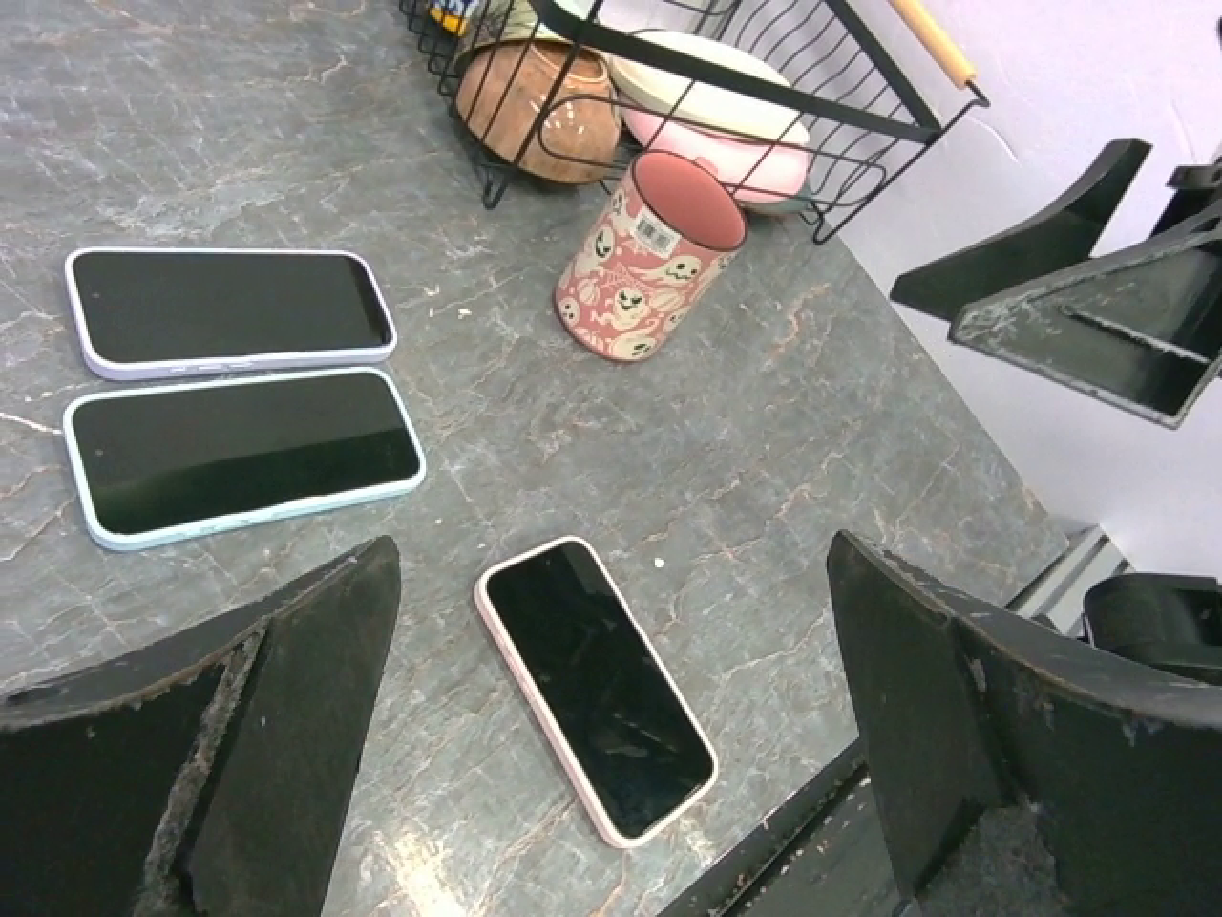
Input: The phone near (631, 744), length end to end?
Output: Around 0.151 m.
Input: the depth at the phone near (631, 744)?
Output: Around 0.372 m.
